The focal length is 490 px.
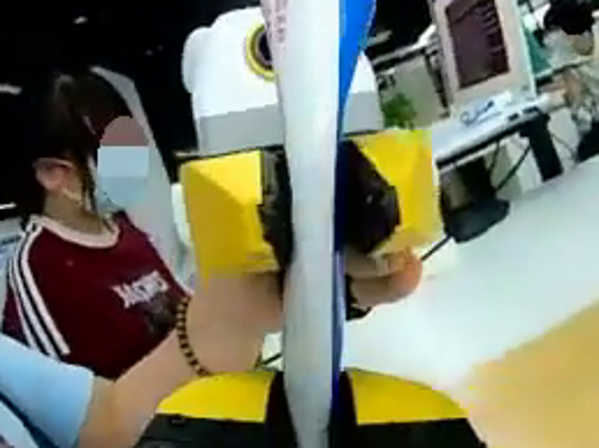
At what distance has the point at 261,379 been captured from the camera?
0.111 metres

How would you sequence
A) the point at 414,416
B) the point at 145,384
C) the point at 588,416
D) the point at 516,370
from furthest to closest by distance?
the point at 145,384
the point at 516,370
the point at 588,416
the point at 414,416

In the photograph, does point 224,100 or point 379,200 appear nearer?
point 379,200

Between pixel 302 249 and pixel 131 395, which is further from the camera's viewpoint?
pixel 131 395

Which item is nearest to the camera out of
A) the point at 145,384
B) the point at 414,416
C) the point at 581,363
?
the point at 414,416

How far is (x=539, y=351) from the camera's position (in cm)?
22.9

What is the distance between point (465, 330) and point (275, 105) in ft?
0.803

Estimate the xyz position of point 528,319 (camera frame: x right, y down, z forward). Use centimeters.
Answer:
(16.1, 7.3, 32.0)

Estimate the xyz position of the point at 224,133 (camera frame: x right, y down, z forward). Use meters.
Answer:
(-0.031, -0.037, 0.199)

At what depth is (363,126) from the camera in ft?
0.659

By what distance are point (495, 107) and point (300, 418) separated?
22.80 inches

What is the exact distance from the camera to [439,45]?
866 mm

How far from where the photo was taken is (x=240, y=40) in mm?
198

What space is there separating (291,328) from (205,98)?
0.129 m

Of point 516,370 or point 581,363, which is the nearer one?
point 581,363

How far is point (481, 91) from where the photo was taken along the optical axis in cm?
72.4

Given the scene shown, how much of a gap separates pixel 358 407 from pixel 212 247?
0.153 ft

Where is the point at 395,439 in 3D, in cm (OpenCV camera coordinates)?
(1.7, 4.0, 8.2)

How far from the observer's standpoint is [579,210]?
47.5 cm

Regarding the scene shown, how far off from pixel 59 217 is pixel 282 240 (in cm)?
73.0

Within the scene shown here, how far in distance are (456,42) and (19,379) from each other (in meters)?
0.807

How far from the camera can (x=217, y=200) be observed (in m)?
0.100

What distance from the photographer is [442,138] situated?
639mm
